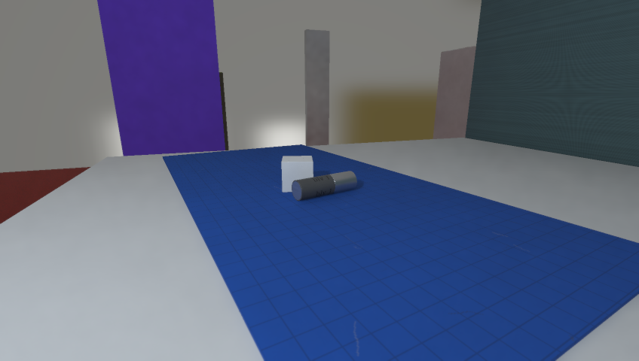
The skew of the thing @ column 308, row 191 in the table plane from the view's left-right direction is 34°.
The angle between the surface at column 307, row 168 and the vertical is 0°.
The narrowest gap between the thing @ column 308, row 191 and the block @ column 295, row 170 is 5 millimeters.
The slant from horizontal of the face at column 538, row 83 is 90°.
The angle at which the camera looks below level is 15°.
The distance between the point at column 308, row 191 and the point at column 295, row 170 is 39 millimeters.
